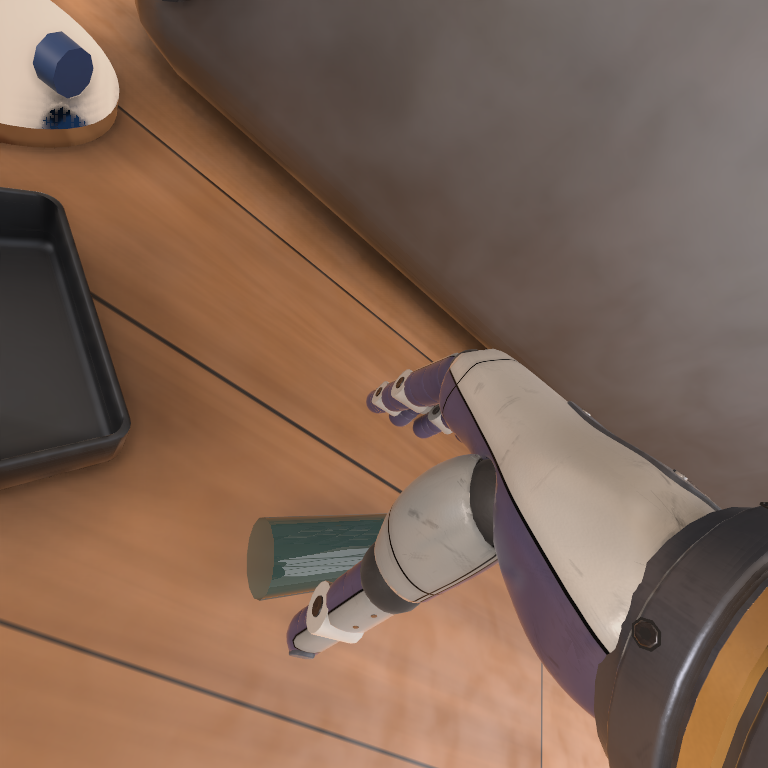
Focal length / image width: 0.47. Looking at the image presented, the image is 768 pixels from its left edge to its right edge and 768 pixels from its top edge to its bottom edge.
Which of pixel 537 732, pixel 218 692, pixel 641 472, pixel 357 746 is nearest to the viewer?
pixel 641 472

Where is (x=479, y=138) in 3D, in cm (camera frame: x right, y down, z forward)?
(6.2, -15.9, 24.7)

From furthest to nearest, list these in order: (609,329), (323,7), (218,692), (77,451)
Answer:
(609,329) → (323,7) → (218,692) → (77,451)

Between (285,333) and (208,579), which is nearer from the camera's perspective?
(208,579)

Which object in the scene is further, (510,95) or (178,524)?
(510,95)

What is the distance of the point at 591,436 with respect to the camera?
87 millimetres

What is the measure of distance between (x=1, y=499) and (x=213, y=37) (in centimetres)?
28.8

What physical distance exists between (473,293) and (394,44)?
0.579 ft

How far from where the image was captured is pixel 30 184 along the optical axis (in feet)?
0.663

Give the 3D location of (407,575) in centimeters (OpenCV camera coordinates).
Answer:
(0.6, 5.2, 10.5)

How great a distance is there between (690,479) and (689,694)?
0.493 metres

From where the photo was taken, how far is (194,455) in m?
0.197

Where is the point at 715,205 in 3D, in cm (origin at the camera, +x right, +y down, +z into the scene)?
(20.7, -11.2, 23.9)

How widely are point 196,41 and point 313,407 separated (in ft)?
0.826

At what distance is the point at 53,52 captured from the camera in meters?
0.194

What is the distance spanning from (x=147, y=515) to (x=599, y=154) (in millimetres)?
321

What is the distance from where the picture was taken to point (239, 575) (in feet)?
0.615

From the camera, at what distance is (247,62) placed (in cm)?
25.2

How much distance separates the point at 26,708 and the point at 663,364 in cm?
43.7

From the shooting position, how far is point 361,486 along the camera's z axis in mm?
250

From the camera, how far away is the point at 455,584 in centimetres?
10.3

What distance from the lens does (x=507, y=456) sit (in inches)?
3.59

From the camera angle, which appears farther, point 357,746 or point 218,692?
point 357,746
